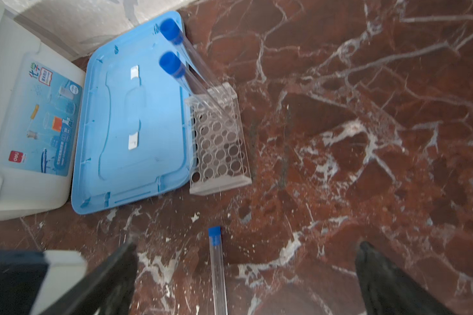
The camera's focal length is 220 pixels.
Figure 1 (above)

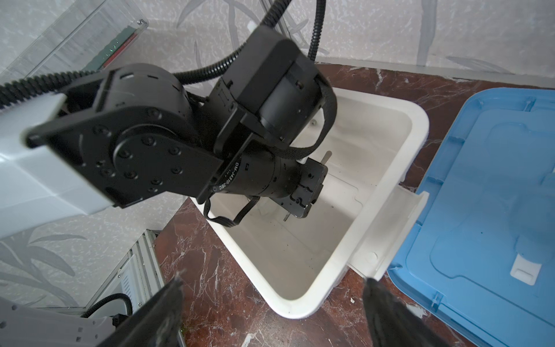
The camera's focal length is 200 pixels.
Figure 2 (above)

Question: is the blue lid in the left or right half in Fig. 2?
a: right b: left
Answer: a

